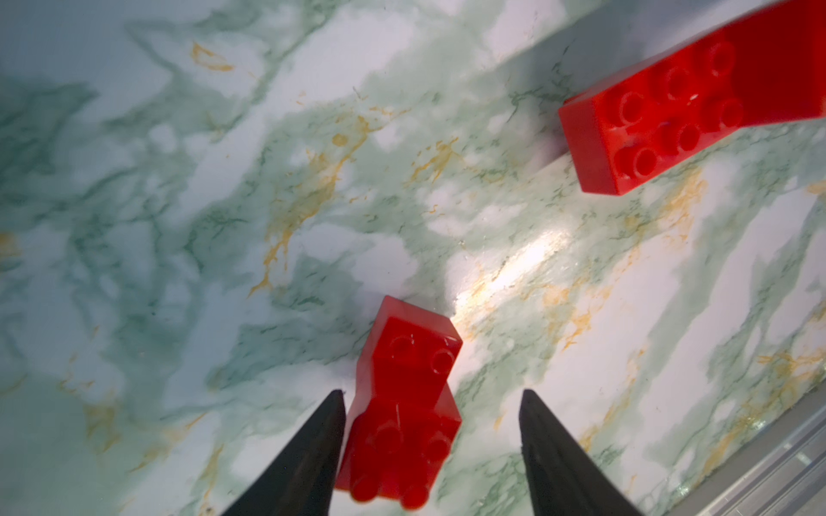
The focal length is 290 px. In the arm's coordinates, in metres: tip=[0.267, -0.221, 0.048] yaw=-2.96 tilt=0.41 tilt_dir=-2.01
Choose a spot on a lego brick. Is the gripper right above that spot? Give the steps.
Lego brick: at (400, 441)
Where the gripper would land: (426, 406)
Gap right in the picture ≈ -0.011 m
Gap up in the picture ≈ 0.000 m
Picture right, in the arm's axes = (cos(yaw), sin(yaw)) = (cos(-2.96), sin(-2.96)) = (-0.984, -0.181)
Picture up, in the arm's axes = (-sin(yaw), cos(yaw)) = (0.181, -0.984)
Move = gap right · picture right + gap up · picture up = -0.011 · (-0.984, -0.181) + 0.000 · (0.181, -0.984) = (0.011, 0.002) m
Target = tip + move = (0.267, -0.221) + (0.011, 0.002) = (0.278, -0.219) m
Distance to move = √(0.011² + 0.002²) = 0.011 m
Lined up (within 0.02 m)? 0.011 < 0.02, so yes
